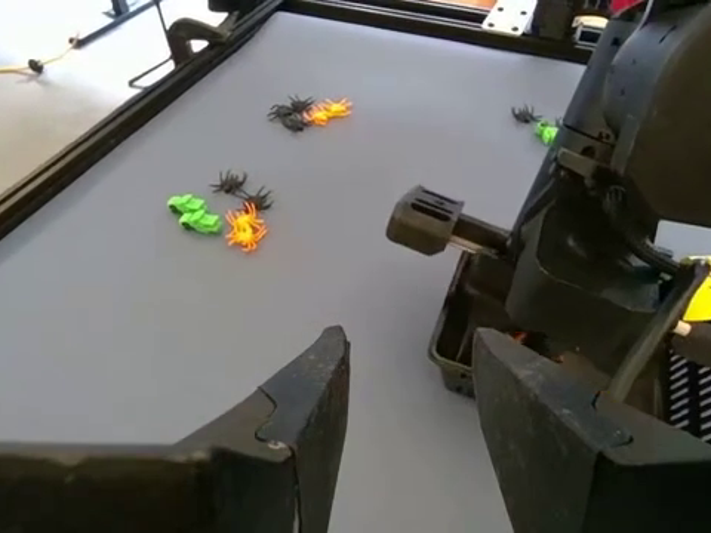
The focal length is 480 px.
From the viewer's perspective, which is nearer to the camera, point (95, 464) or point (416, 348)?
point (95, 464)

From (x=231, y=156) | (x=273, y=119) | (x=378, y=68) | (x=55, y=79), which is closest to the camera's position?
(x=231, y=156)

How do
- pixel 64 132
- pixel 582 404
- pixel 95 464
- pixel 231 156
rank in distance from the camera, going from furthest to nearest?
pixel 64 132, pixel 231 156, pixel 582 404, pixel 95 464

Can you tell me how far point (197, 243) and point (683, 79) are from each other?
33.1 centimetres

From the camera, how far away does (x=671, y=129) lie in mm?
145

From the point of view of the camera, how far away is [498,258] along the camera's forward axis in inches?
10.24

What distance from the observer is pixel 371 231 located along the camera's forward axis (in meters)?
0.392

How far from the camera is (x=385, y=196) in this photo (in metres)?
0.421

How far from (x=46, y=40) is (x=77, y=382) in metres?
3.000

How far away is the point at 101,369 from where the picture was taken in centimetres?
30.6

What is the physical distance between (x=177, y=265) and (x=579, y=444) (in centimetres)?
34.9

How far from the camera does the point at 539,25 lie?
0.584m

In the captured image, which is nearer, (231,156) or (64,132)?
(231,156)

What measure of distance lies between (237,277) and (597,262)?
24.7 centimetres

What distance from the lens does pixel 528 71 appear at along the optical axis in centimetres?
56.8

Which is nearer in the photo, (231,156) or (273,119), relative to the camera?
(231,156)

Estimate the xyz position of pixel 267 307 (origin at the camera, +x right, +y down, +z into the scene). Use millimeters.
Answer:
(-63, 29, 341)

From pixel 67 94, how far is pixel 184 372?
2.442 metres

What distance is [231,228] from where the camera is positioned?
39.3 centimetres

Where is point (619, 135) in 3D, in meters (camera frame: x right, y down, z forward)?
(0.087, -0.043, 0.157)

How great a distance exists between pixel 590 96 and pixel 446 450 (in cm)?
19.6

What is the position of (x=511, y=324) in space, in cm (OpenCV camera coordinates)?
(8.7, 3.3, 26.8)

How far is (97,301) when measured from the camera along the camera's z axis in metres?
0.344
